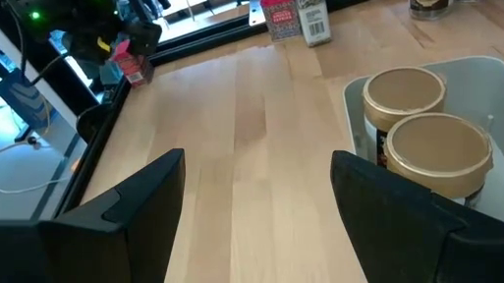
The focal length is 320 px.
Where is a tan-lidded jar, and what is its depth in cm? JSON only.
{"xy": [405, 90], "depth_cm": 25.2}
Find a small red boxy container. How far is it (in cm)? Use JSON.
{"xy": [278, 3], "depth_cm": 55.9}
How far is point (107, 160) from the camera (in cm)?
51.8
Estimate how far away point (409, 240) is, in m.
0.066
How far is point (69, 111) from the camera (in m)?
1.378
